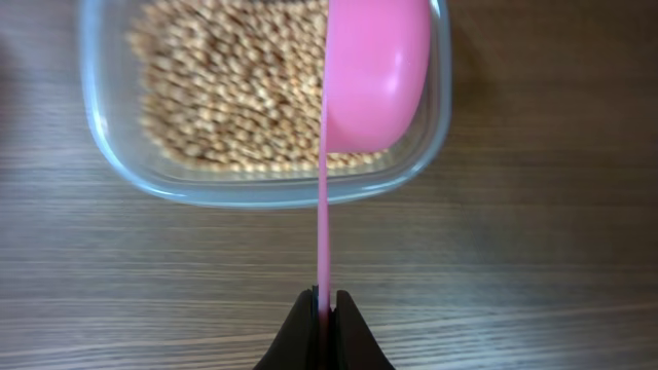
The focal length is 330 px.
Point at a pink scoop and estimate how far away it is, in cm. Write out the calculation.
Location: (377, 30)
Opposite edges: (325, 76), (425, 76)
Span in pixels = 425 − 325 = 100 px
Real span ≈ 3.2 cm
Distance from the camera = focal length × real span / span in pixels = 330 × 3.2 / 100 = 10.6 cm
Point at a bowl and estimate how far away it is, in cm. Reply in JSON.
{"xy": [259, 190], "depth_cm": 15.6}
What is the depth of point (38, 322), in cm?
21.2
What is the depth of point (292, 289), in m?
0.230
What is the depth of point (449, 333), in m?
0.245
